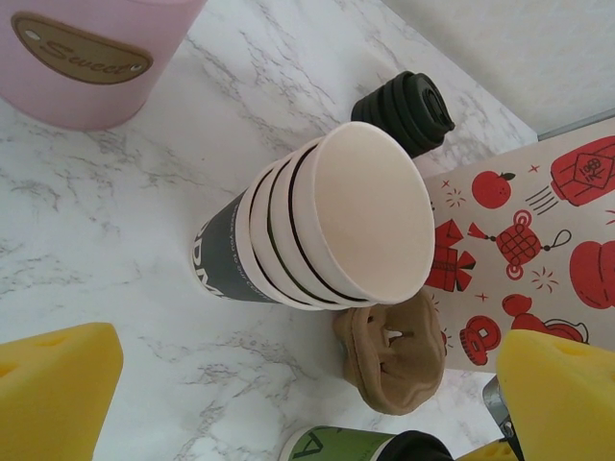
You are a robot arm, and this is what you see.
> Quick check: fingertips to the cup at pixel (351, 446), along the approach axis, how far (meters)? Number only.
0.079
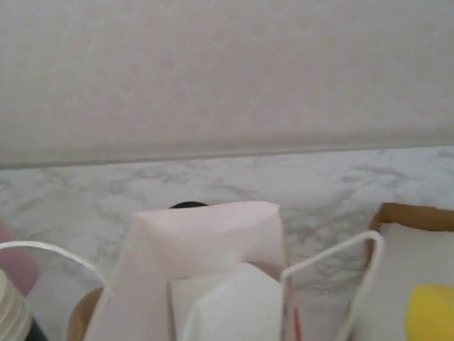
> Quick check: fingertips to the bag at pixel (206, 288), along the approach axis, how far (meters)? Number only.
0.208
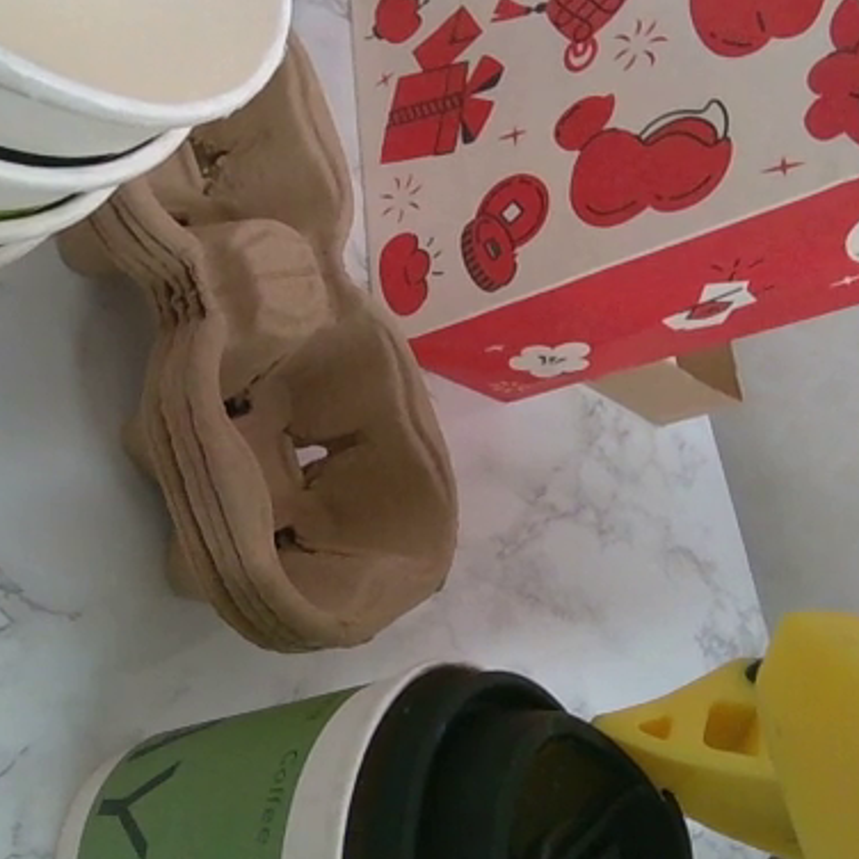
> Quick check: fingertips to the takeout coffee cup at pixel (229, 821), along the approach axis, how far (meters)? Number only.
0.046
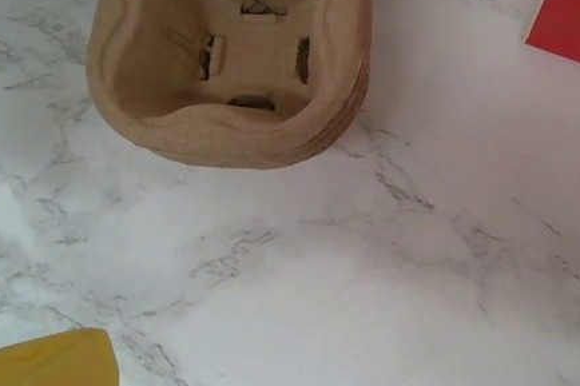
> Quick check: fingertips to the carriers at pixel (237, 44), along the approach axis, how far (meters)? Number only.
0.165
